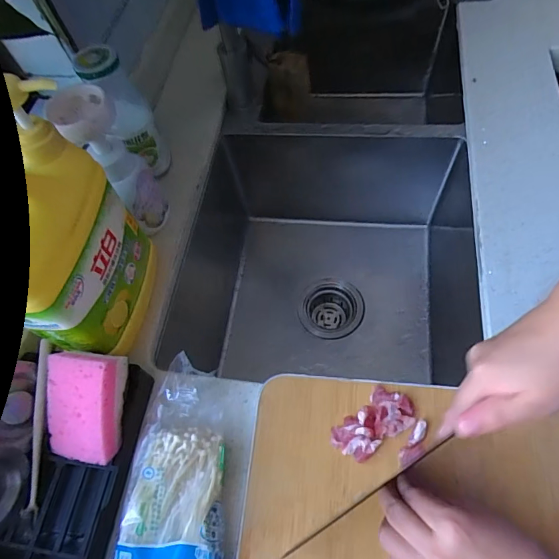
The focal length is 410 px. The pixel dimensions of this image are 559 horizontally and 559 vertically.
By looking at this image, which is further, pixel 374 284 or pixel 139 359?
pixel 374 284

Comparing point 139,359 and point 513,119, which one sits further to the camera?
point 513,119

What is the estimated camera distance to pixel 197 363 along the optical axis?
0.732m

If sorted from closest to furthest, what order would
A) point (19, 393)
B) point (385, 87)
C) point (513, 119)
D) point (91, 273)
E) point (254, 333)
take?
point (91, 273) < point (19, 393) < point (513, 119) < point (254, 333) < point (385, 87)

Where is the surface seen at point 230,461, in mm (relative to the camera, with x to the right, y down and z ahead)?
(-46, 172, 391)

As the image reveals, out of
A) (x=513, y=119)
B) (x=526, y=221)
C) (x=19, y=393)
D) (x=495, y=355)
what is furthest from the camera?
(x=513, y=119)

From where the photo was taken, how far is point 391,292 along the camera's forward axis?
0.683 meters

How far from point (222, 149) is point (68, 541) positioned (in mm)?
504

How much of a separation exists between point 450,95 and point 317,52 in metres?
0.303

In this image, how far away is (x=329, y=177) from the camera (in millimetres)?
671

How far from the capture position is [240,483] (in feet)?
1.256

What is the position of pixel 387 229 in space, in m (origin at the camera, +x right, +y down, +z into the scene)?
(0.195, -0.090, 0.741)

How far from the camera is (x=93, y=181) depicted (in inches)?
13.73

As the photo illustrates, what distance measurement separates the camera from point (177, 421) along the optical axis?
0.391 m

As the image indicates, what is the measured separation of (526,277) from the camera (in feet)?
1.454

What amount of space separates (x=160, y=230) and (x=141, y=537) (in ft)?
1.080

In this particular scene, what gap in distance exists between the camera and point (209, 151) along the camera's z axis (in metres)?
0.595

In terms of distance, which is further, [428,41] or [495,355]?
[428,41]

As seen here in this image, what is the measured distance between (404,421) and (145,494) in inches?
9.22

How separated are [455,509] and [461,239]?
52.3cm

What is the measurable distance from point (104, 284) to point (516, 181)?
48.8 cm

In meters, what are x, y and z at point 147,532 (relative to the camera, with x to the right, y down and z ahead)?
(-0.107, 0.205, 0.334)

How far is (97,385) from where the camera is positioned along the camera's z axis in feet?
1.161
